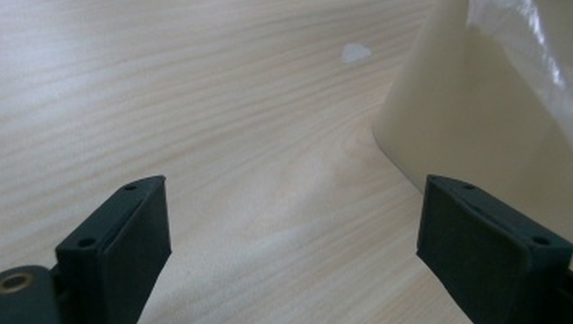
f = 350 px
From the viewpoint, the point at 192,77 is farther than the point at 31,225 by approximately 2.8 inches.
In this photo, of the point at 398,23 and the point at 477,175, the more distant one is the point at 398,23.
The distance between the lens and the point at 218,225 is 5.8 inches.
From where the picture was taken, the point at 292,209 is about 6.3 inches away.
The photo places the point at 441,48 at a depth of 5.9 inches.
